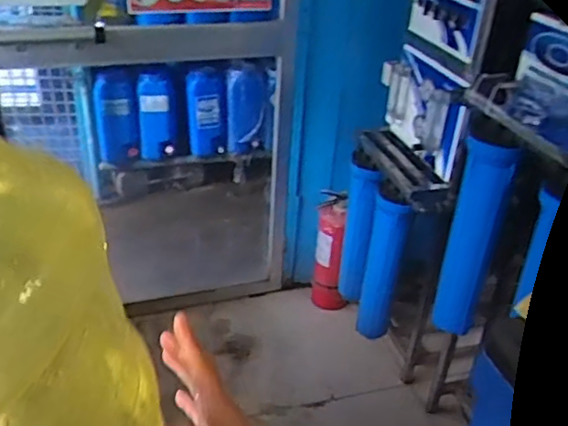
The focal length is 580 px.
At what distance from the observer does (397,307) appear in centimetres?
187.6

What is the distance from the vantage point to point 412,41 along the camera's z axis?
4.773ft

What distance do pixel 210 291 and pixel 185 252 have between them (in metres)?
0.250

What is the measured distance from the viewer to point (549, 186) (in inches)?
36.67

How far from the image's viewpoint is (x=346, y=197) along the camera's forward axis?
6.203 ft

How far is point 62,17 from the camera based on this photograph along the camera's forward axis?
212.7 centimetres

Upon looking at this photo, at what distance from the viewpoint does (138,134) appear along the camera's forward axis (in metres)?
2.573

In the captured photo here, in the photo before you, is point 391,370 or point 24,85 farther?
point 24,85

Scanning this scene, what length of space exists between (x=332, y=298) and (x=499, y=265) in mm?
570

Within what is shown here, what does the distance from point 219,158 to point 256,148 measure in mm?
177

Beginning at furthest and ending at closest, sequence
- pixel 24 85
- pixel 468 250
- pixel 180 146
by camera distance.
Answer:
1. pixel 180 146
2. pixel 24 85
3. pixel 468 250

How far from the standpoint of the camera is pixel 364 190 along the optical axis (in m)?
1.689

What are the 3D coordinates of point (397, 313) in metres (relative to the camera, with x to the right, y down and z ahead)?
(0.366, 0.324, 1.885)

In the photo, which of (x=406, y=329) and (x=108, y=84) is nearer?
(x=406, y=329)

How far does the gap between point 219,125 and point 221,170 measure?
0.786 ft

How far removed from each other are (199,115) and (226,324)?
1036mm

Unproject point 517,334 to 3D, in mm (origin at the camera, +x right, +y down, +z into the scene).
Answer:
(372, 193, 930)

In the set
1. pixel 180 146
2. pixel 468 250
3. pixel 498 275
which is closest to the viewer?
pixel 468 250

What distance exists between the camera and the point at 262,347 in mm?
1898

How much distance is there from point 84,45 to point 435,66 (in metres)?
0.883

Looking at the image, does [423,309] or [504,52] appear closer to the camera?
[504,52]

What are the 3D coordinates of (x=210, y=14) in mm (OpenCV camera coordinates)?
(-199, -541, 1585)

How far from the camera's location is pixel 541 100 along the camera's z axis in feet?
3.464
